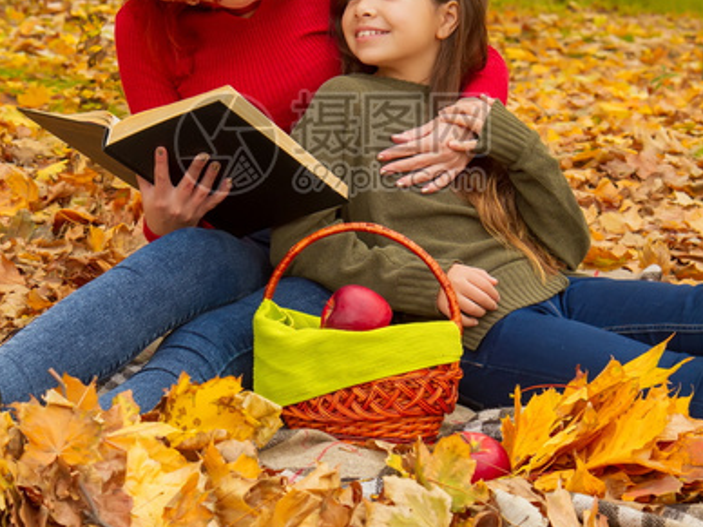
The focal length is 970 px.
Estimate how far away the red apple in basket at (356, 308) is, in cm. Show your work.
Endpoints: (321, 312), (392, 316)
Actual span ≈ 15.2 cm
Span in pixels = √((392 - 321)² + (316 - 312)²) = 71 px
Depth = focal length · actual span / span in pixels = 970 · 15.2 / 71 = 207.7 cm
